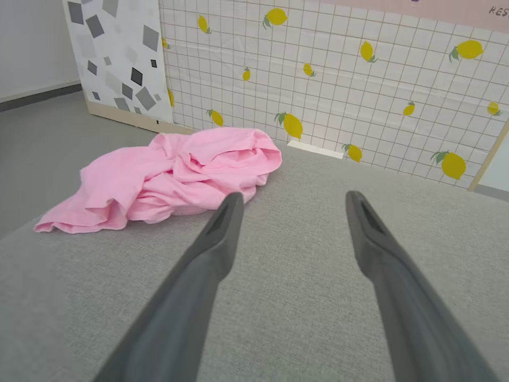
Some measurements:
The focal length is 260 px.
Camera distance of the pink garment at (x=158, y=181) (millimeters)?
Approximately 277 millimeters.
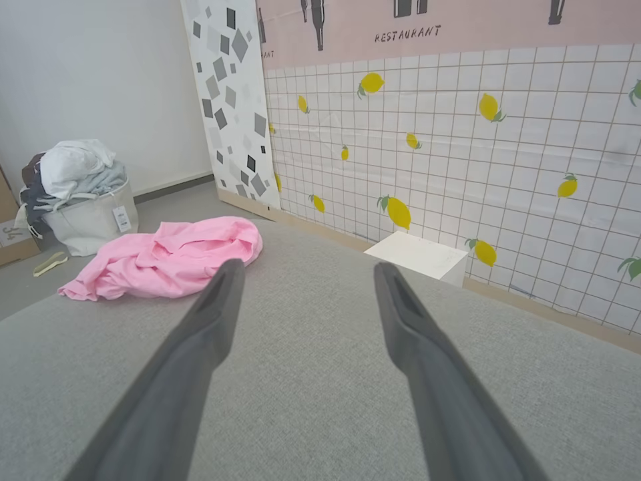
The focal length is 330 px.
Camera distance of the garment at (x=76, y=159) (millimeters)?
Approximately 1271 millimeters.
